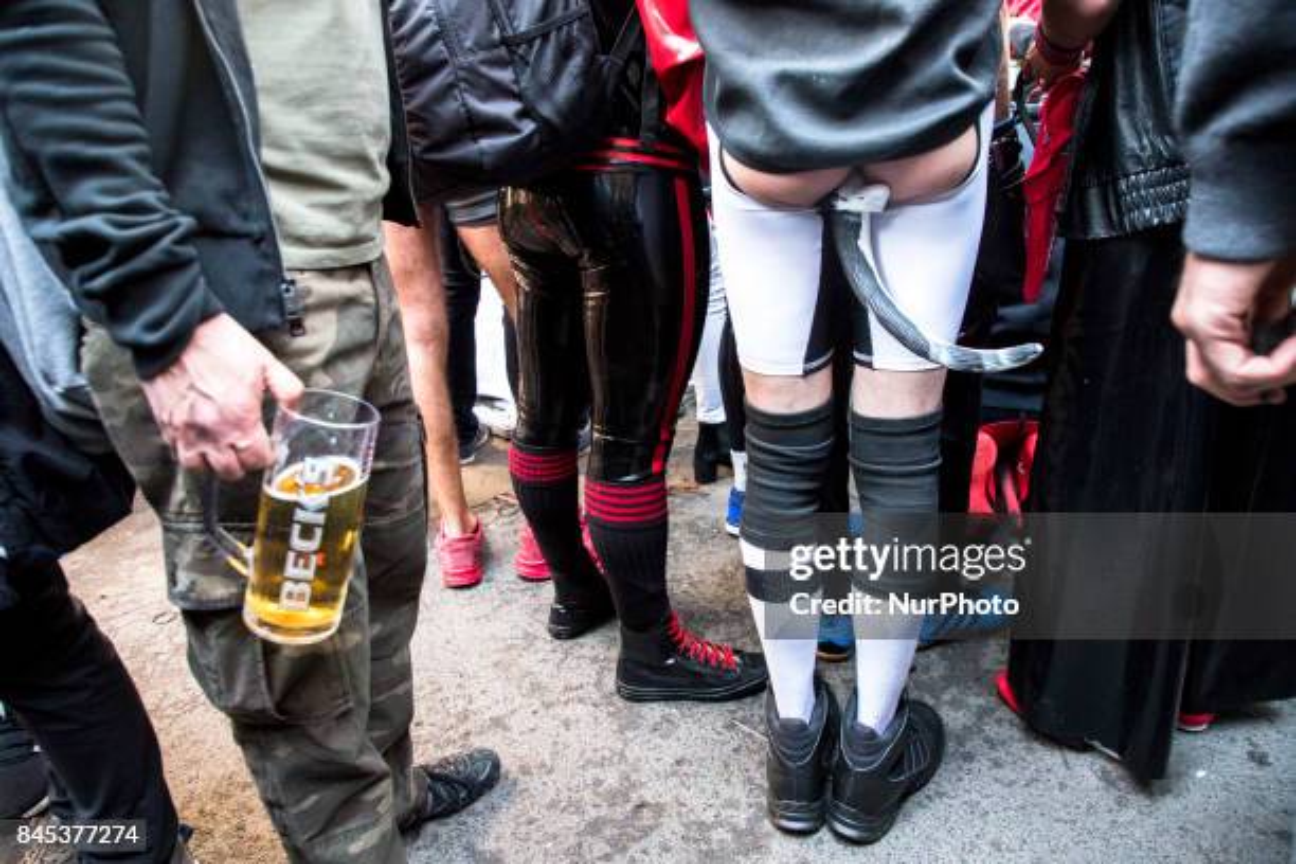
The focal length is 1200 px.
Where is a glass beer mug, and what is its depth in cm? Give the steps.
Location: (306, 519)
Opposite edges: (276, 640), (335, 394)
Size in pixels = √((335 − 276)² + (640 − 394)²) = 253 px
Real size ≈ 18.9 cm
Distance from the camera = focal length × real size ÷ size in pixels = 1200 × 18.9 ÷ 253 = 89.6 cm
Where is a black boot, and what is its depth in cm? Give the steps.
Location: (801, 763)
Opposite edges: (790, 833), (816, 676)
Size in pixels = √((816 − 790)² + (833 − 676)²) = 159 px
Real size ≈ 16.6 cm
Distance from the camera = focal length × real size ÷ size in pixels = 1200 × 16.6 ÷ 159 = 125.3 cm
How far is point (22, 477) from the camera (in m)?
1.014
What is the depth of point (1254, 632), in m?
1.263
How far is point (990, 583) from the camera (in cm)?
158.4
